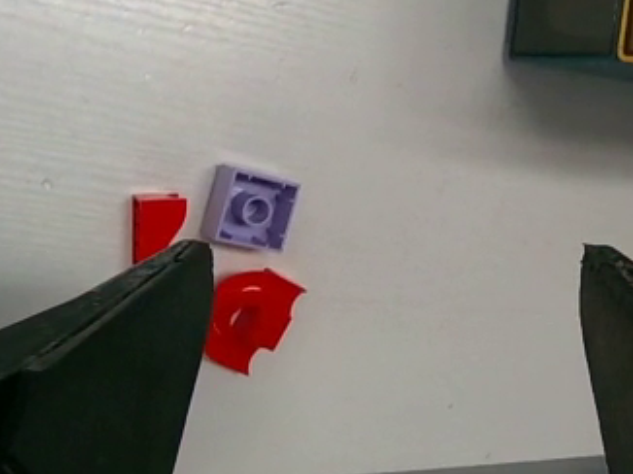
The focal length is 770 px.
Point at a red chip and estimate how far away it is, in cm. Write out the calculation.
Location: (158, 222)
Edge pixels: (131, 228), (181, 228)
Size in the image = 181 - 131 = 50 px
Physical size ~ 2.0 cm
Distance = focal length * physical size / size in the image = 770 * 2.0 / 50 = 30.8 cm
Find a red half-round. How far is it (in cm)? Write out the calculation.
Location: (251, 317)
Edge pixels: (225, 366), (267, 270)
Size in the image = sqrt((267 - 225)**2 + (366 - 270)**2) = 105 px
Physical size ~ 4.9 cm
Distance = focal length * physical size / size in the image = 770 * 4.9 / 105 = 35.9 cm
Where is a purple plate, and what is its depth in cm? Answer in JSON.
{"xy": [251, 208], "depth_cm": 33.7}
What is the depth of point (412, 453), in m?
0.417
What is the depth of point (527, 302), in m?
0.447
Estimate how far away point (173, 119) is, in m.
0.327
